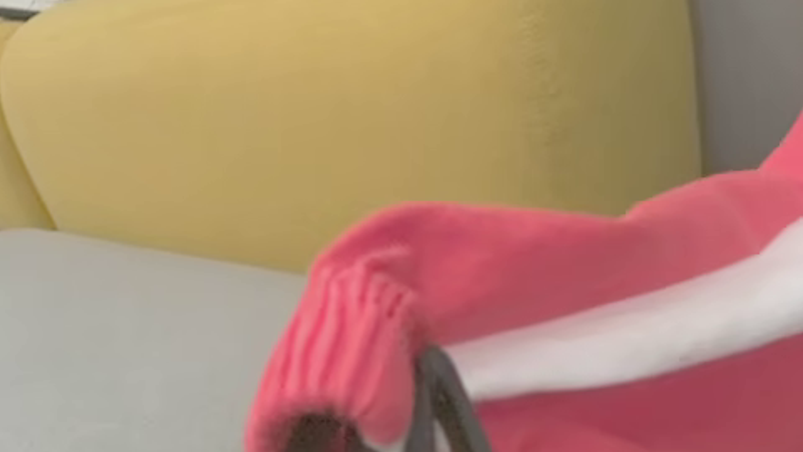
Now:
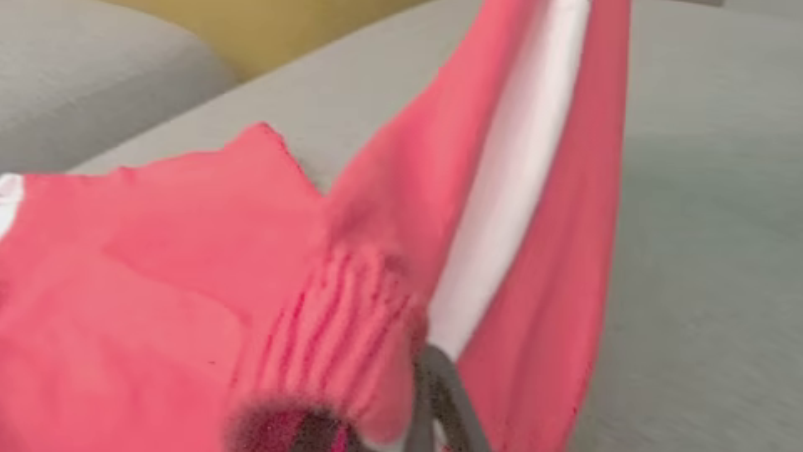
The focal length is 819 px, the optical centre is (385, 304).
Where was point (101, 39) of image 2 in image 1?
hidden
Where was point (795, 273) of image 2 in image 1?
out of view
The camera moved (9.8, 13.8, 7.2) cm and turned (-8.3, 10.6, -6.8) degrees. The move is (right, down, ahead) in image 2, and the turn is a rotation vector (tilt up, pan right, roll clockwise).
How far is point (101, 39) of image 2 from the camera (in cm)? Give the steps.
Same point in image 1: hidden, so can't triangulate
Estimated depth: about 67.6 cm
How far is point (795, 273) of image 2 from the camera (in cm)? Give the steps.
Same point in image 1: out of view, so can't triangulate
Estimated depth: about 32.1 cm
